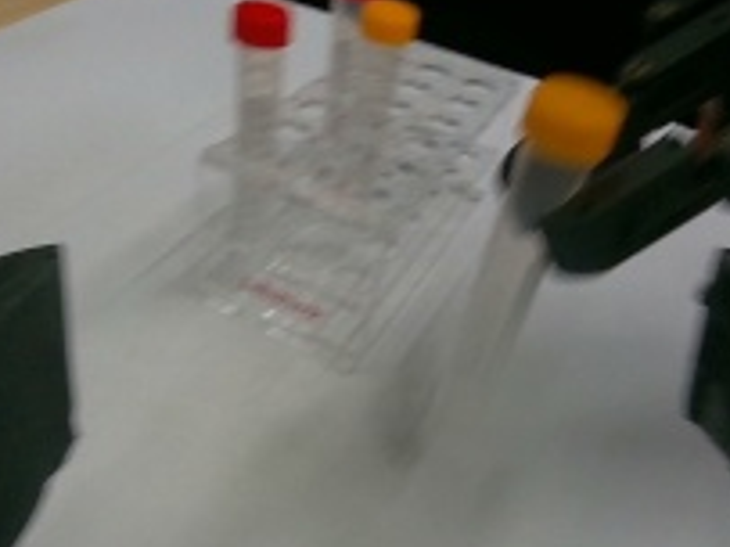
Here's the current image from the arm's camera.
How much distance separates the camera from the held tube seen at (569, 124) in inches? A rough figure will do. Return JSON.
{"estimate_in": 7}

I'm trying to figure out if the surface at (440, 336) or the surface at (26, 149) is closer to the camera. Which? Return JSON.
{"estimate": "surface at (440, 336)"}

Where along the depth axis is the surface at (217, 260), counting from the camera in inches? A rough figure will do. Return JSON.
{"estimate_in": 14}

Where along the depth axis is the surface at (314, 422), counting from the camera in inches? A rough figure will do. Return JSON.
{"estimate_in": 12}

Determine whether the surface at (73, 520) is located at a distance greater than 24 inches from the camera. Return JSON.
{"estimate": false}

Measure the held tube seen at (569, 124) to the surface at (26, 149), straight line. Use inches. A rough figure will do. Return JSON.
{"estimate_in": 13}

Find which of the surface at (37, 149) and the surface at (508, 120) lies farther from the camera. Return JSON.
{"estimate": "surface at (508, 120)"}

